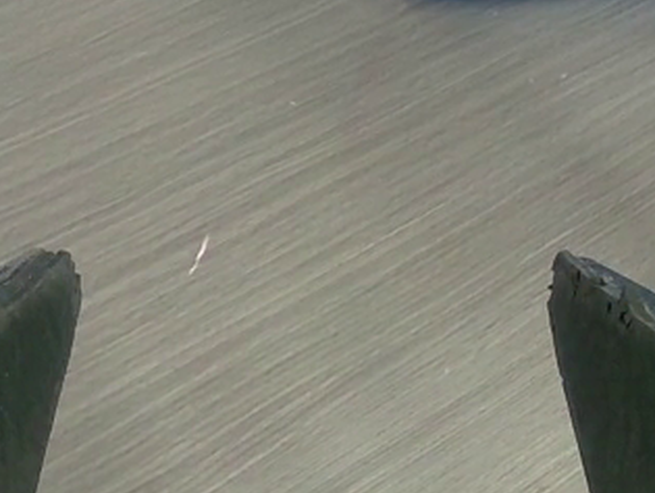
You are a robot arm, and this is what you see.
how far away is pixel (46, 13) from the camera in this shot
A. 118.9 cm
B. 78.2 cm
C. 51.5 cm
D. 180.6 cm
C
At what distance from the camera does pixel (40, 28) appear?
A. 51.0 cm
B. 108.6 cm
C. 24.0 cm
A
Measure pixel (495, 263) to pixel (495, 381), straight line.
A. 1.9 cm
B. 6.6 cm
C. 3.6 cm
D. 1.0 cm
B
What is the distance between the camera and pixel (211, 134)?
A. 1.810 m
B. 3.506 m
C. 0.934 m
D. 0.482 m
D
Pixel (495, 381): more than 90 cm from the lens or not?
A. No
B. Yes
A
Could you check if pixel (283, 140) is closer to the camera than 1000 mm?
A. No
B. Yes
B
